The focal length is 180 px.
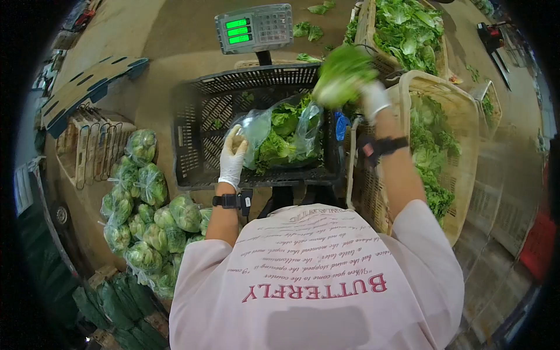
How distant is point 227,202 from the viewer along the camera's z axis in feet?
1.345

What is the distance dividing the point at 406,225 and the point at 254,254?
27.3cm

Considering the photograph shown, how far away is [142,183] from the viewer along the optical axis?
42.96 inches

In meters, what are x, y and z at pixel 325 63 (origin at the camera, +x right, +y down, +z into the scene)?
(0.085, -0.264, 0.343)

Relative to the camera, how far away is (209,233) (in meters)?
0.381

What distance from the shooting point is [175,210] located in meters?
1.116

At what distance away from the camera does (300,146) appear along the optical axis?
608mm

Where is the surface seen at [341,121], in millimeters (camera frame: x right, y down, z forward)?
(166, -178, 522)

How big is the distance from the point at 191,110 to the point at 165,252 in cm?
110.3

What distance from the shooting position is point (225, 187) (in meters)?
0.417

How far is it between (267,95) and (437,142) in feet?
2.427

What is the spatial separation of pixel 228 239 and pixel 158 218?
1.137 m

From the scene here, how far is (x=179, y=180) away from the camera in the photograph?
0.578 m

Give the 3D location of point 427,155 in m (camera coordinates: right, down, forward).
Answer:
(0.522, -0.086, 0.519)

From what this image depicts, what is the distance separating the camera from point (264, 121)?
533 millimetres

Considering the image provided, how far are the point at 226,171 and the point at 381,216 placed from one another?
538 mm

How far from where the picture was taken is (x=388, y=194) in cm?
35.0
